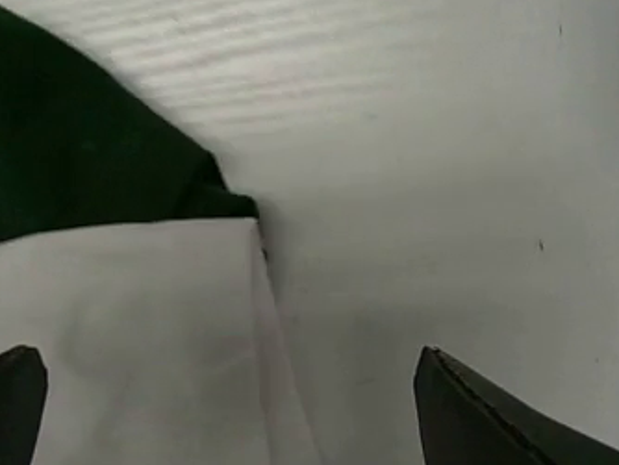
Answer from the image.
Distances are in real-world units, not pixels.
dist point 32,377 to point 191,460:
11.0 cm
3D dist point 115,121 to point 245,50:
4.7 cm
point 577,365 depth estimate:
24.2 cm
point 32,377 depth value:
13.8 cm
point 115,121 distance from viewpoint:
20.1 cm
point 191,460 observed depth:
23.6 cm
